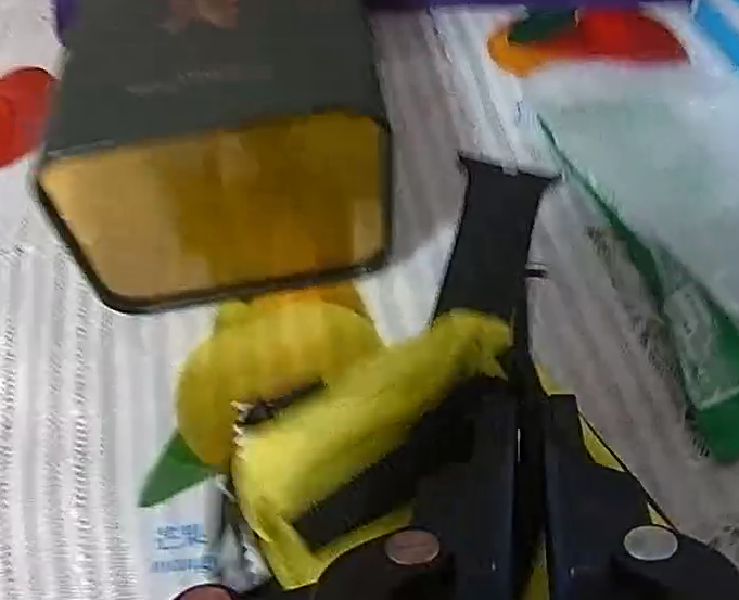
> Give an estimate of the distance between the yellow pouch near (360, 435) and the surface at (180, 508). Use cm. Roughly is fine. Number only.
5
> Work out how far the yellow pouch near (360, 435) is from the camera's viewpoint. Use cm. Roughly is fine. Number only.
12
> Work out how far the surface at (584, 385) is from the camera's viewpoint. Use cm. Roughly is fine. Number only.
16
